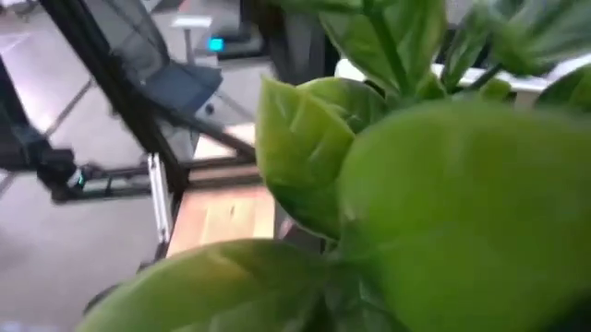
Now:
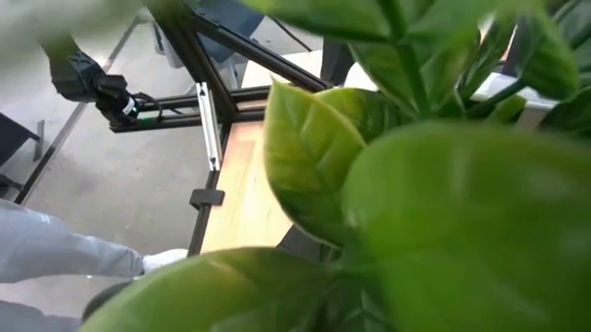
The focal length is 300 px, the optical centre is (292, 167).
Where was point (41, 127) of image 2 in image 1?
out of view
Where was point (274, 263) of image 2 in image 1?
on the gripper
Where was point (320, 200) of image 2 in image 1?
moved
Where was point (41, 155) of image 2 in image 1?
out of view
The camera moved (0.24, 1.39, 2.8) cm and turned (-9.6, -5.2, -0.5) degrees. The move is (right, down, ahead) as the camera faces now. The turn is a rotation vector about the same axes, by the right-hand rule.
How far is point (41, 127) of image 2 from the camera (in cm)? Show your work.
Match in image 1: out of view, so can't triangulate
Depth by eye: about 219.3 cm
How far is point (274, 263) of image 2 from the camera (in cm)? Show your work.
Match in image 1: it moves with the camera, so can't triangulate
Depth by eye: about 6.6 cm
